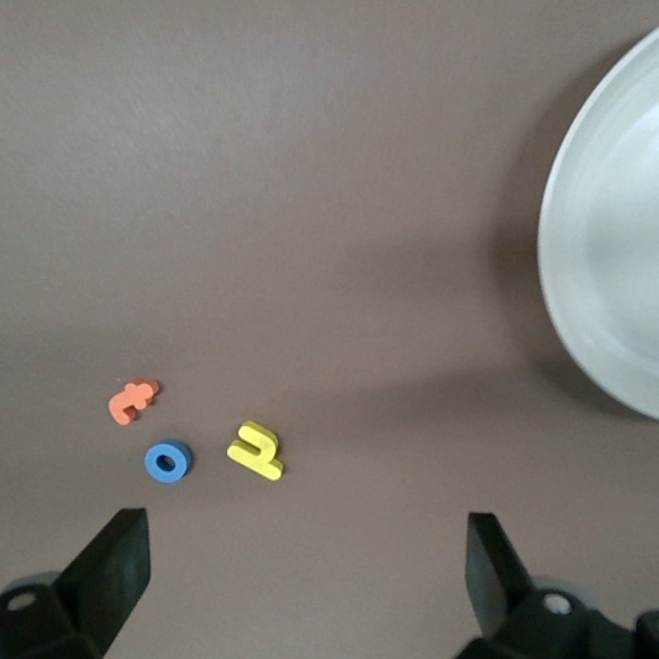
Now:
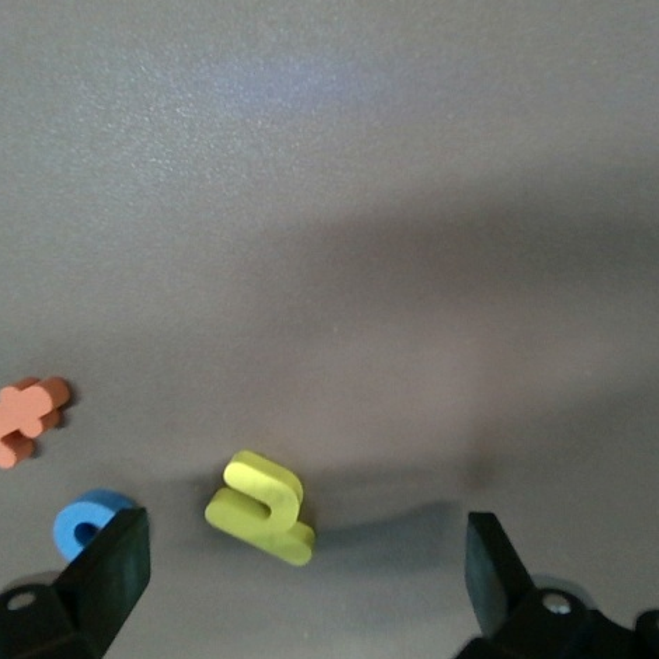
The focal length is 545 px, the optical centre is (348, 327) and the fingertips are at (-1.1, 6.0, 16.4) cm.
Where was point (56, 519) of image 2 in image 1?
[147, 453]
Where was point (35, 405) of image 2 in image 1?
[143, 393]
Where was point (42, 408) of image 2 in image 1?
[147, 394]
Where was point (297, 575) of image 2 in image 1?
[274, 484]
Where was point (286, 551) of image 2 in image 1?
[268, 472]
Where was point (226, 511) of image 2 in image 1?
[238, 451]
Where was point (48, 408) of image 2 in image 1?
[150, 395]
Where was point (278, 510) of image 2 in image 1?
[265, 451]
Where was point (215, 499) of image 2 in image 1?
[232, 445]
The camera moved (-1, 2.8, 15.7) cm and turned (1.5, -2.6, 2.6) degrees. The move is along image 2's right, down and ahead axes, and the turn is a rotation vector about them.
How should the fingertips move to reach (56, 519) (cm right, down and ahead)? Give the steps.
Same point in image 1: (147, 453)
Lens distortion: small
With the camera's turn undone = (147, 453) rotated by (-1.5, 2.6, -2.6) degrees = (180, 474)
Shift in x = 180 - 56 = 124 px
Pixels from centre = 180 - 348 = -168 px
Depth = (focal length * move right - pixels from centre * move ahead) / shift = (545 * (-1) - (-168) * 15.7) / 124 = (-545 - (-2637.6)) / 124 = 2092.6 / 124 = 16.9 cm
Right of the camera ≈ -9.2 cm
Down from the camera ≈ 6.0 cm
Offset = (right, down, depth) - fingertips = (-9.2, 6.0, 16.9) - (-1.1, 6.0, 16.4) = (-8.1, 0.0, 0.5) cm
Between the fingers? no
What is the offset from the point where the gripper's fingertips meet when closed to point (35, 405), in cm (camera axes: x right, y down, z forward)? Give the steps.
Same point in image 1: (143, 393)
Lens distortion: small
With the camera's turn undone = (143, 393) rotated by (-1.5, 2.6, -2.6) degrees = (174, 415)
Shift in x = 174 - 35 = 139 px
Pixels from centre = 174 - 348 = -174 px
Depth = (focal length * move right - pixels from centre * move ahead) / shift = (545 * (-1) - (-174) * 15.7) / 139 = (-545 - (-2731.8)) / 139 = 2186.8 / 139 = 15.7 cm
Right of the camera = (x - centre x) * depth / focal length = (35 - 348) * 15.7 / 545 = -9.0 cm
Down from the camera = (y - centre y) * depth / focal length = (405 - 327) * 15.7 / 545 = 2.2 cm
Offset = (right, down, depth) - fingertips = (-9.0, 2.2, 15.7) - (-1.1, 6.0, 16.4) = (-7.9, -3.8, -0.7) cm
Between the fingers? no
